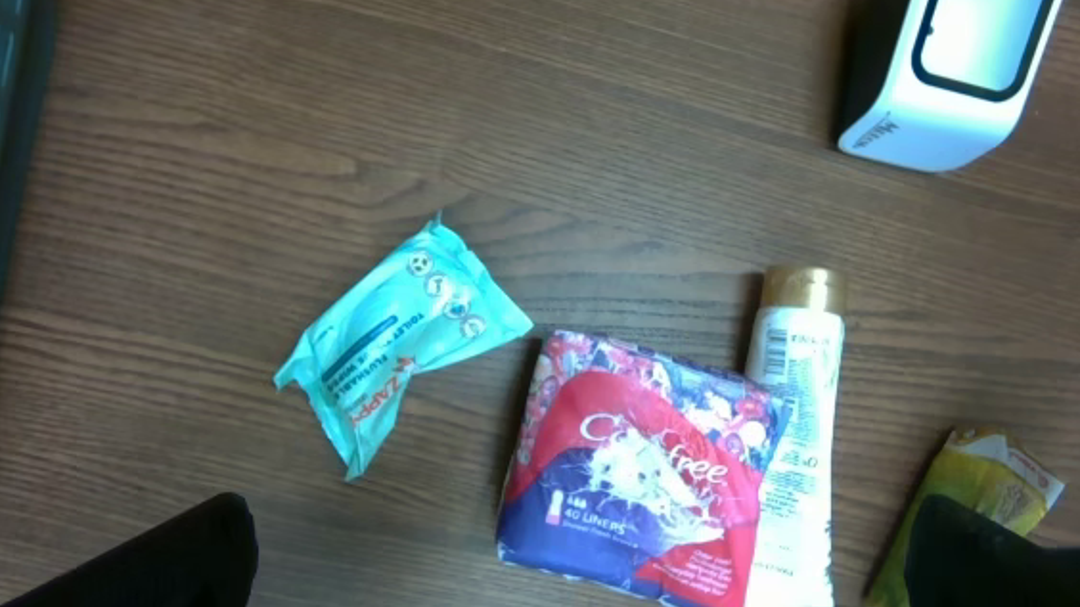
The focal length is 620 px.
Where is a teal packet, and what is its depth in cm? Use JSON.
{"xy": [427, 314], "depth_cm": 33.1}
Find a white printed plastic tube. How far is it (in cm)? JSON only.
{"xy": [799, 324], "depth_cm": 34.1}
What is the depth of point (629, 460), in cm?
30.1
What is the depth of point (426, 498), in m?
0.35
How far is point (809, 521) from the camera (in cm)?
33.2
